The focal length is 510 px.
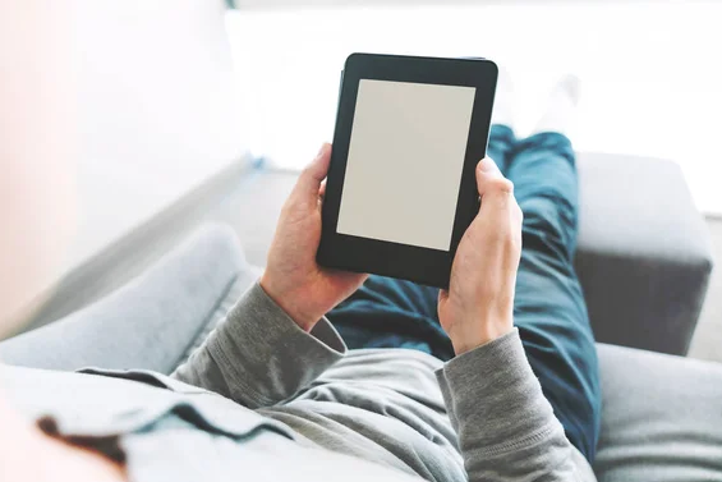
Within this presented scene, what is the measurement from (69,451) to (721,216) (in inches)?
81.9

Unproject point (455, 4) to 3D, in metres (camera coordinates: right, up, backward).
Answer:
(0.33, 0.84, -1.80)

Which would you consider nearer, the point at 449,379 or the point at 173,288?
the point at 449,379

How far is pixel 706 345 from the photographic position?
1.29 metres

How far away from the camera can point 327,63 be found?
202cm

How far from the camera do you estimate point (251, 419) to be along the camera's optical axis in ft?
1.37

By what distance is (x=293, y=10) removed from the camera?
1958mm

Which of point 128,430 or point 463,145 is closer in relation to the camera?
point 128,430

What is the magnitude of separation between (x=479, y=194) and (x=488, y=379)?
186 mm

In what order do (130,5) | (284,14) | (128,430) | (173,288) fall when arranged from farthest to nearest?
(284,14), (130,5), (173,288), (128,430)

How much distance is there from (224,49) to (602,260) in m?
1.74

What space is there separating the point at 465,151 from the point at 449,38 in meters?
1.49

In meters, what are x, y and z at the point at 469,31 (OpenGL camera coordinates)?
(0.39, 0.76, -1.83)

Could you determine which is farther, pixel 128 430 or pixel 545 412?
pixel 545 412

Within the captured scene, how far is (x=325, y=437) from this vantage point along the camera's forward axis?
50cm

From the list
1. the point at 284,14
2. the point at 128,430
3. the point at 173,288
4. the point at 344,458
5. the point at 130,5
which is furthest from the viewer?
the point at 284,14

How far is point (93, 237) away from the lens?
163 centimetres

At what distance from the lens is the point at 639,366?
2.45 ft

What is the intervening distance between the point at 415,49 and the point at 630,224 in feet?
3.90

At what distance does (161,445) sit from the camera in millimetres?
324

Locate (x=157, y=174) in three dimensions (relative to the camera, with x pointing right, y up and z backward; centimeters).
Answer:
(-74, 24, -184)

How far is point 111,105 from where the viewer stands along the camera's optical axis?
63.3 inches

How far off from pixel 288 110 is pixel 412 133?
1.74 m
